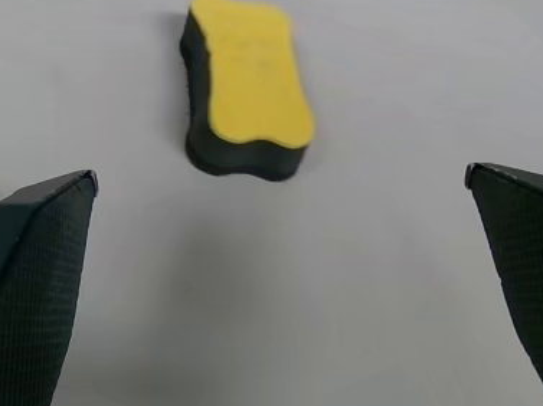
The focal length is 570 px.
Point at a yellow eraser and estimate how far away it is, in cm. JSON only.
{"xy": [251, 124], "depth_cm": 15.8}
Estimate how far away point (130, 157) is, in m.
0.16
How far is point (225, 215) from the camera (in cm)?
15.7
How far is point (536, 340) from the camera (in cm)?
8.1
